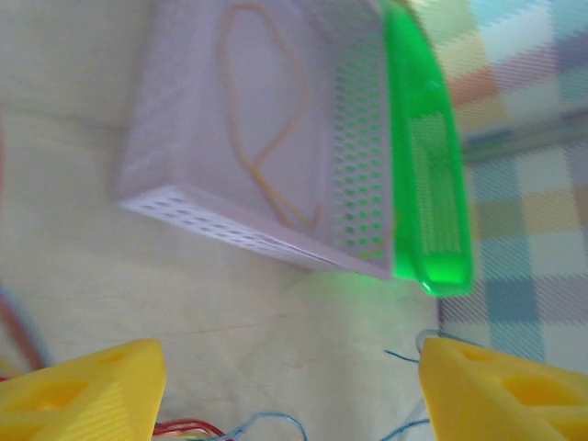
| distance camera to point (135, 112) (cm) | 23.7 |
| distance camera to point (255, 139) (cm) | 34.3 |
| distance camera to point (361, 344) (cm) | 44.9 |
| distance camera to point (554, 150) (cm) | 74.8 |
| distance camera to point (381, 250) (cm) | 35.8 |
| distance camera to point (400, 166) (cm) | 39.8 |
